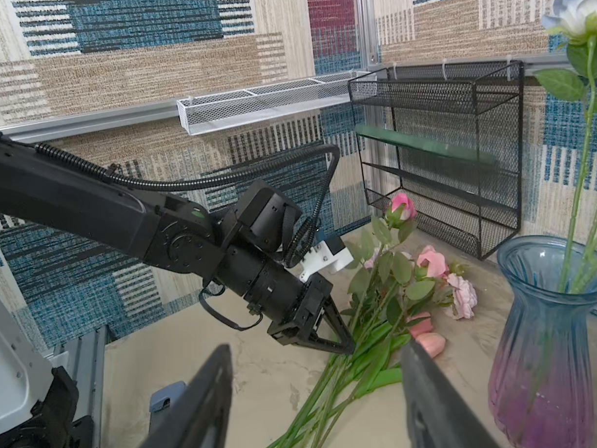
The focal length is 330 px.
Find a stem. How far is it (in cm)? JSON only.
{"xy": [592, 42], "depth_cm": 35.6}
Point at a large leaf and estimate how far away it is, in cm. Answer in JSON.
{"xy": [559, 80], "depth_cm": 36.7}
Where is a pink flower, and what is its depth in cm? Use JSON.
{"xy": [465, 294], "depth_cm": 56.3}
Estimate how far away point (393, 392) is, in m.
0.477
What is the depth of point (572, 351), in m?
0.337
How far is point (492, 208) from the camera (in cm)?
67.4
